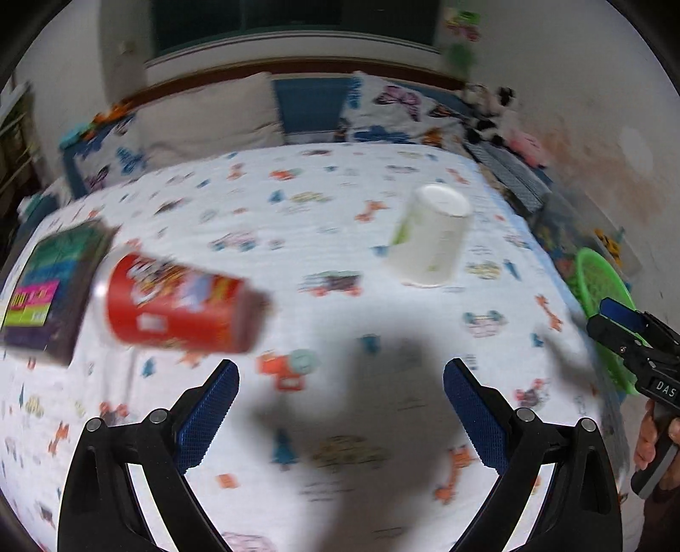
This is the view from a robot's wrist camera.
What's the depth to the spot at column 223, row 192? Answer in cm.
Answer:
32.6 centimetres
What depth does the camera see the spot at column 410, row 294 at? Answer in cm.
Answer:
24.0 centimetres
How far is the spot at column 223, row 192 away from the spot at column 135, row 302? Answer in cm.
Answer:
23.9 centimetres
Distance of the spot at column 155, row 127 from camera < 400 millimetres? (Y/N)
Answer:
N
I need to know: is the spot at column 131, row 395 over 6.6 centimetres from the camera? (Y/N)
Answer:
Y
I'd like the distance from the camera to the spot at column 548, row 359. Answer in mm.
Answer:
201 millimetres
